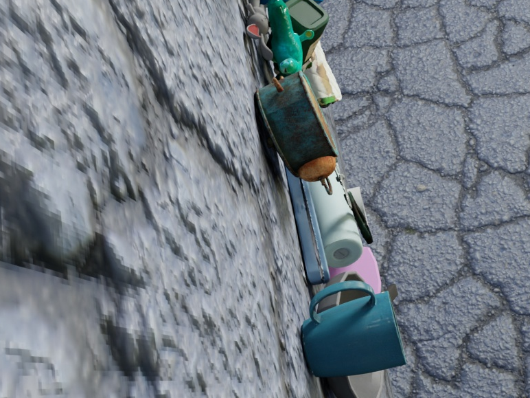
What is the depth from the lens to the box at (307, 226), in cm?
87.9
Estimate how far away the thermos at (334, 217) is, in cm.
98.1
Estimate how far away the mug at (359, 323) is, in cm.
69.6
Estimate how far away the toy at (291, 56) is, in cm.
106.7
